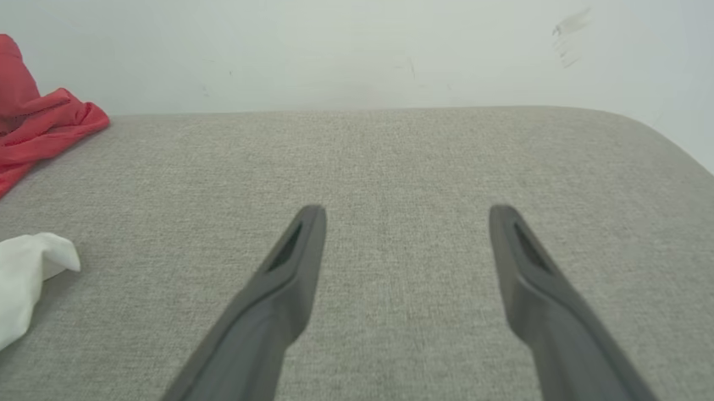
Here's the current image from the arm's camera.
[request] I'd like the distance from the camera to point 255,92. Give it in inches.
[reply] Point 255,92 sits about 22.2in away.
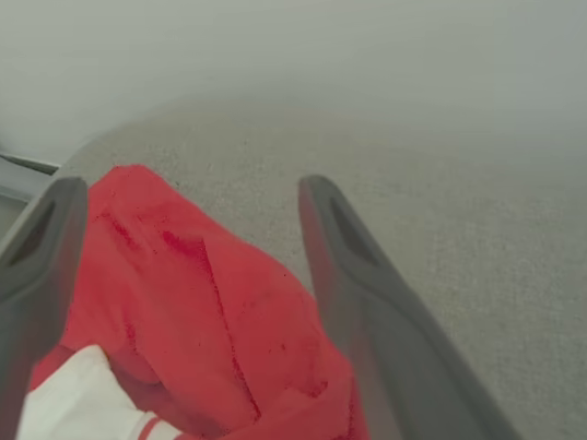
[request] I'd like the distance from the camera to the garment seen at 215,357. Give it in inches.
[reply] The garment seen at 215,357 sits about 8.3in away.
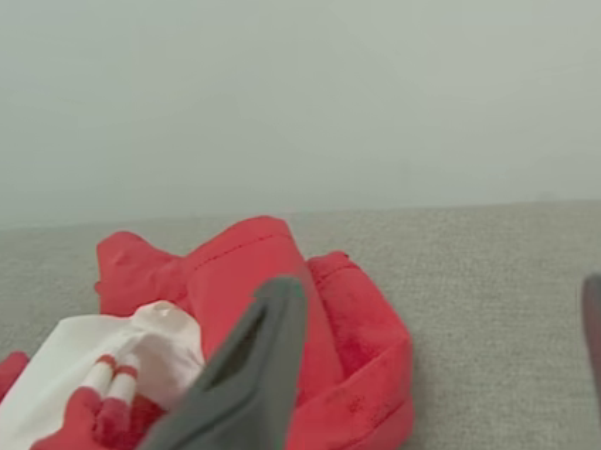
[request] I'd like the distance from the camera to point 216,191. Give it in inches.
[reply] Point 216,191 sits about 28.0in away.
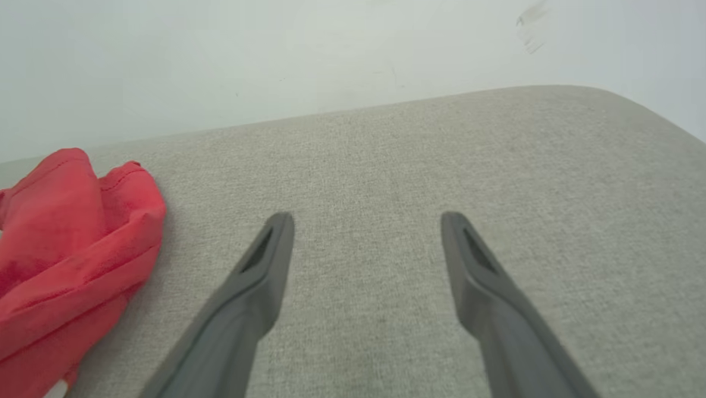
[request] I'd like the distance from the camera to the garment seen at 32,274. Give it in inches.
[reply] The garment seen at 32,274 sits about 6.6in away.
